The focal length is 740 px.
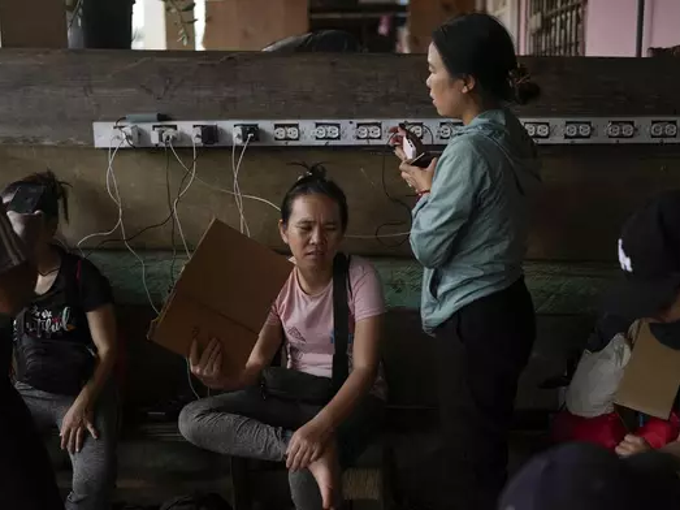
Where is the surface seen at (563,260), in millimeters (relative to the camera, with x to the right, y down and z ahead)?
(680, 18, 2245)

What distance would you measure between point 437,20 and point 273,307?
312 centimetres

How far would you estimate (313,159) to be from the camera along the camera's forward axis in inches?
86.2

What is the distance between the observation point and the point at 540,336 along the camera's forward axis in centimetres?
227

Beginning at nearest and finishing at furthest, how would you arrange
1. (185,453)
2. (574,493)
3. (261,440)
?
(574,493), (261,440), (185,453)

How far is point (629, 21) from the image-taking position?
302cm

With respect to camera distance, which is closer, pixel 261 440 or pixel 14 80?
pixel 261 440

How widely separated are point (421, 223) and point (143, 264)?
1.01 m

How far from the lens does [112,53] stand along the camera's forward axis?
2133 millimetres

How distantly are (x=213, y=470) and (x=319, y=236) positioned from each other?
32.6 inches

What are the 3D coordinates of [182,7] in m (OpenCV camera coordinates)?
(-0.64, -1.01, 3.01)

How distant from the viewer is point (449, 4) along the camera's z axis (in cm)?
455

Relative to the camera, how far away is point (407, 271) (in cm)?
222

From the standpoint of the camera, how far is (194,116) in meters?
2.15

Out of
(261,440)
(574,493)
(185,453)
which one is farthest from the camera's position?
(185,453)

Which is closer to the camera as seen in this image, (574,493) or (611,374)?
(574,493)

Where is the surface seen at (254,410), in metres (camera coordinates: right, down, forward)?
(-0.21, 0.39, 1.85)

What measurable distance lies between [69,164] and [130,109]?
0.25 m

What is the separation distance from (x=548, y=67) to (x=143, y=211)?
1.27 metres

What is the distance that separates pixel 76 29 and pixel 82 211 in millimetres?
575

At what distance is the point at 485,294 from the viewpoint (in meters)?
1.59

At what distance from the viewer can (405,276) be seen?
2.22 m
